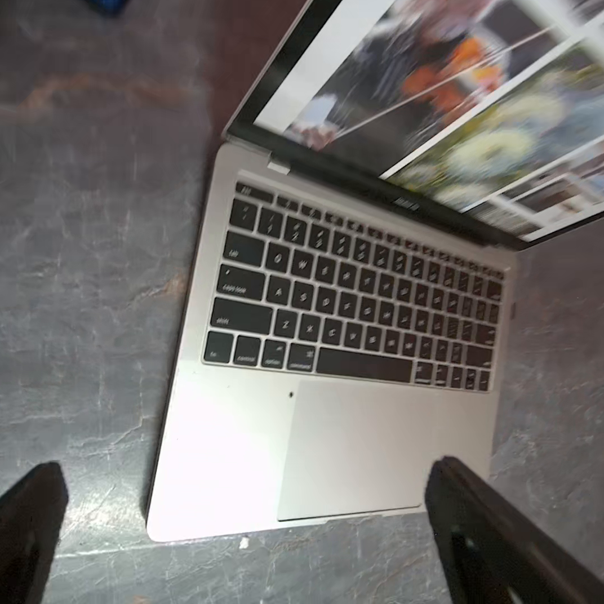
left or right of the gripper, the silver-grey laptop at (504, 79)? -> Going by the photo, right.
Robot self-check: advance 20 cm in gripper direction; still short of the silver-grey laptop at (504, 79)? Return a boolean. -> false
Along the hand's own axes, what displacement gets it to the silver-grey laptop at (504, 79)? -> You'd move 12.7 cm to the right, 8.0 cm up and 14.3 cm forward.
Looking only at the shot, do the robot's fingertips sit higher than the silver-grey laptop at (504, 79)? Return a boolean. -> False.
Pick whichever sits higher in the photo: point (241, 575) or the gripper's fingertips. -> In the photo, the gripper's fingertips appear higher than point (241, 575).
